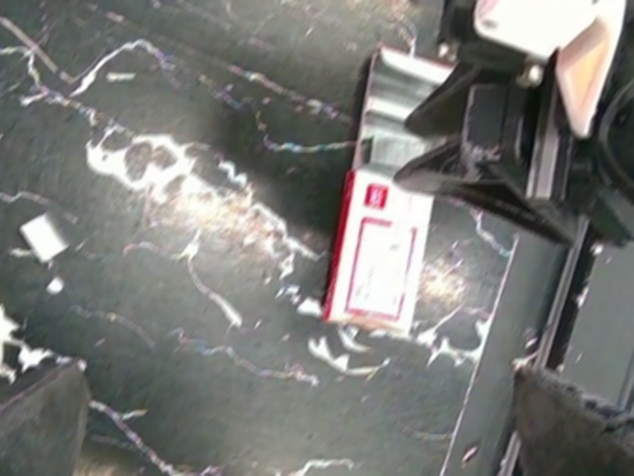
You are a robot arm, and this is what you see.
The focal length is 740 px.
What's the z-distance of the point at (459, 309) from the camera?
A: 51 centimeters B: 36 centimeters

B

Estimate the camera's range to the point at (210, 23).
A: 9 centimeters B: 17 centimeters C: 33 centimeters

C

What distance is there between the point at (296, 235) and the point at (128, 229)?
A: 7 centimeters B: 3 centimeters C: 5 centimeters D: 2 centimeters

A

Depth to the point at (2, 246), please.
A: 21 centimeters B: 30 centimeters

B

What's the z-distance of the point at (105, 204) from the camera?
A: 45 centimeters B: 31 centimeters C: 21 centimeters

B

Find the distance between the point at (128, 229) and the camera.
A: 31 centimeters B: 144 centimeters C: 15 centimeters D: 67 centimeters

A

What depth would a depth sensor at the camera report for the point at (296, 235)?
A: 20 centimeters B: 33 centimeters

B

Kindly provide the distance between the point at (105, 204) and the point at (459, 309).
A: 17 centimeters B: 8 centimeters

A

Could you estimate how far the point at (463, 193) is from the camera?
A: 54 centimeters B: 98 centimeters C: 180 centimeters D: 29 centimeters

D

